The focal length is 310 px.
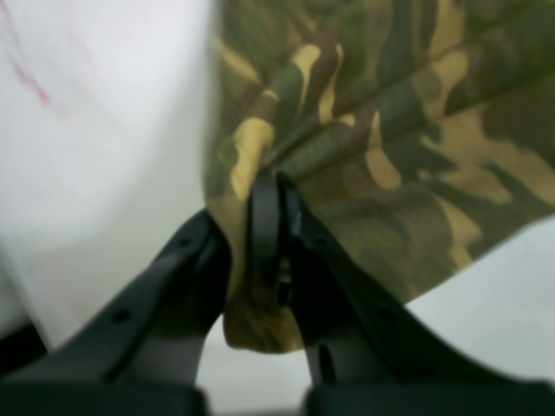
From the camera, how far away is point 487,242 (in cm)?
17.8

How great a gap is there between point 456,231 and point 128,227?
0.846 ft

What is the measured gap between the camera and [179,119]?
245mm

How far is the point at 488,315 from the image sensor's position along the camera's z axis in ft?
0.655

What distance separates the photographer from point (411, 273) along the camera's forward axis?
18.5cm

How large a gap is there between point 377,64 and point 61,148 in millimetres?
290

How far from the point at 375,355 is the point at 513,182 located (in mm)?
160

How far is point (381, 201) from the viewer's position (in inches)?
7.20

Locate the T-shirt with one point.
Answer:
(402, 116)

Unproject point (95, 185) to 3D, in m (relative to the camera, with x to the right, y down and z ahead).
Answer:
(-0.173, -0.022, 0.286)

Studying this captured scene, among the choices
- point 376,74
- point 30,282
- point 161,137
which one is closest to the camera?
point 376,74

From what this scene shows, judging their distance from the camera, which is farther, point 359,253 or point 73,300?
point 73,300

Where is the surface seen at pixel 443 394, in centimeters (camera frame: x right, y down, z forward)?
(2.0, 2.3, 4.0)

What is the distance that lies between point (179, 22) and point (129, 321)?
0.238 meters

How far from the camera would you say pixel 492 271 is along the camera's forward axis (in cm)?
18.9

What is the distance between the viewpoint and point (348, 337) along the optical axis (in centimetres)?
6.7

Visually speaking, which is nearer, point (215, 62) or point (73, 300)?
point (215, 62)

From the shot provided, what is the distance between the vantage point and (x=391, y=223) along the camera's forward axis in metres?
0.182
